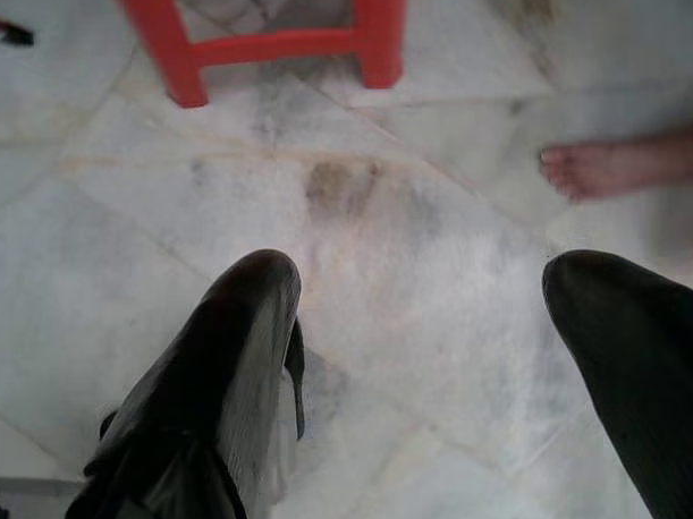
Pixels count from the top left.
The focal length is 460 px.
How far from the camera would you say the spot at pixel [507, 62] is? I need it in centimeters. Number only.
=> 66.8
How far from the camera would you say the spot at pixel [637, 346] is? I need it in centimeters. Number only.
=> 7.2
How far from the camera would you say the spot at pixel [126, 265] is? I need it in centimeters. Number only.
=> 64.1
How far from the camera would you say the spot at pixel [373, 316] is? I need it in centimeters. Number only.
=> 64.3
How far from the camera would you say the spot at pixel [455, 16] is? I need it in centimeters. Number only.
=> 66.7
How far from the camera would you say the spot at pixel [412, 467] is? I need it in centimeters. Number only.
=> 63.2
